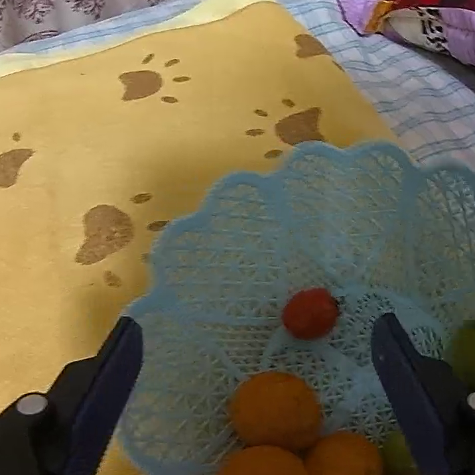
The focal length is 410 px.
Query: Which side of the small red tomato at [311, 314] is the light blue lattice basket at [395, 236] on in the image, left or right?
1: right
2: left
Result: 1
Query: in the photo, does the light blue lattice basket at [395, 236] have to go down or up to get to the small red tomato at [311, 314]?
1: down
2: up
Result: 1
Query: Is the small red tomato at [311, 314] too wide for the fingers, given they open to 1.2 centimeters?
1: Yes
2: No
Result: 1
